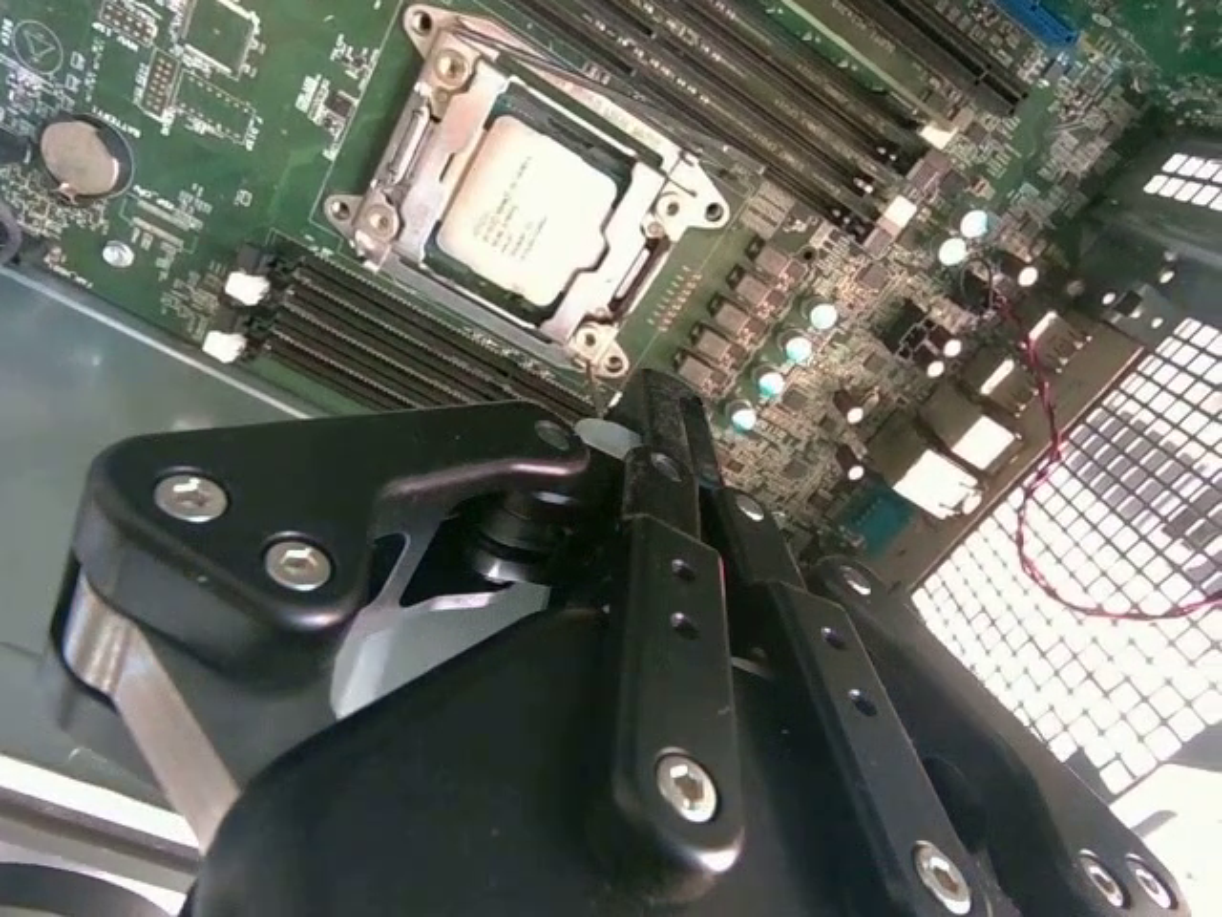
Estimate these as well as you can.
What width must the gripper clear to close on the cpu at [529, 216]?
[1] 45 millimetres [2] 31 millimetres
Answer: [1] 45 millimetres
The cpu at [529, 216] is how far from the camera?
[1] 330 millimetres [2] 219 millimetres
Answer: [2] 219 millimetres
